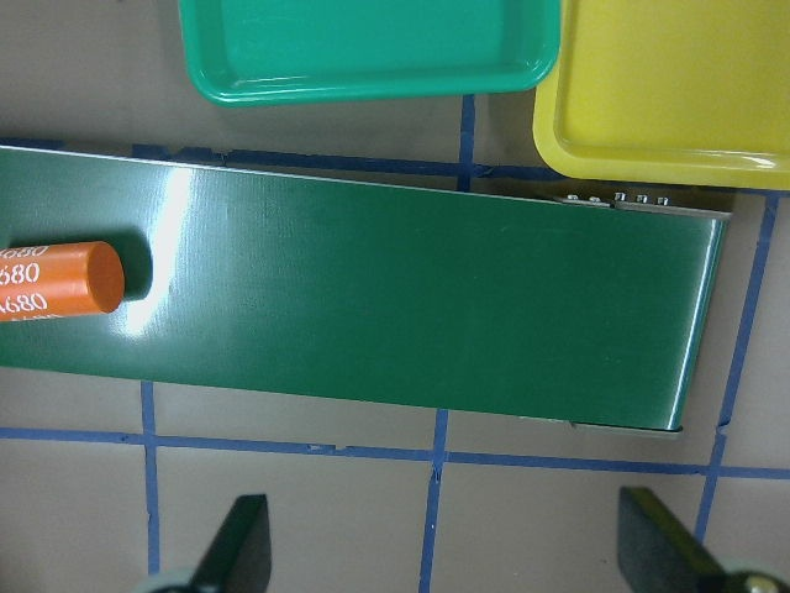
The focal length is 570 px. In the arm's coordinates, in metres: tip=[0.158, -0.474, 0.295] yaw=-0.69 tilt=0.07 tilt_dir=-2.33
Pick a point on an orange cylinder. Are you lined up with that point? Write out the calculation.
Orange cylinder: pixel (75, 278)
Spot straight below the gripper: (417, 321)
Gap right in the image ≈ -0.207 m
Gap up in the image ≈ 0.039 m
Image right, in the arm's axes = (cos(yaw), sin(yaw)) = (cos(-0.69), sin(-0.69)) = (0.771, -0.637)
Image up, in the arm's axes = (-sin(yaw), cos(yaw)) = (0.637, 0.771)
Move = gap right × image right + gap up × image up = -0.207 × (0.771, -0.637) + 0.039 × (0.637, 0.771) = (-0.135, 0.162) m
Target = tip + move = (0.158, -0.474) + (-0.135, 0.162) = (0.023, -0.312) m
Length of the move = √((-0.135)² + 0.162²) = 0.211 m
Lined up (within 0.02 m)? 0.211 ≥ 0.02, so no
